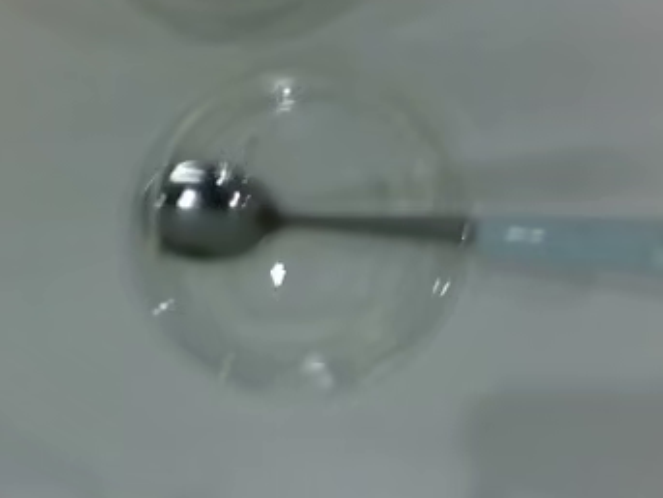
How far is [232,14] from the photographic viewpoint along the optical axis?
1.093 ft

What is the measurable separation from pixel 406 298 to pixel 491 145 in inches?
1.85

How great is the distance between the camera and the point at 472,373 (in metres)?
0.311

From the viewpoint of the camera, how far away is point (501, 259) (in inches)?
12.45

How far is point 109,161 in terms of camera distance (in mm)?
328

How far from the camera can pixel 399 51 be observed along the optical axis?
329 millimetres

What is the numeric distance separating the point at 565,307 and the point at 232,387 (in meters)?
0.090

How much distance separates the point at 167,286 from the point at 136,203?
0.083ft

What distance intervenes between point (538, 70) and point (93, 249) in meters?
0.130

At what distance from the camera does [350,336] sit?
1.032 feet

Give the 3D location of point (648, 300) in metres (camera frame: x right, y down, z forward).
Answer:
(0.081, 0.013, 0.312)

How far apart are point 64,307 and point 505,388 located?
12.1 centimetres

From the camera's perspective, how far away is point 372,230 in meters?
0.320

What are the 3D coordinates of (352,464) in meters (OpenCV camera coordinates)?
(0.006, 0.057, 0.308)

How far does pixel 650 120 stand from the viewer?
32.0cm

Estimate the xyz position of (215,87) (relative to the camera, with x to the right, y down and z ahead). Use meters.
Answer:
(-0.032, -0.045, 0.330)

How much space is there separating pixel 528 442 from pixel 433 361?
32 millimetres

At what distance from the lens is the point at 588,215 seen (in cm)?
31.7
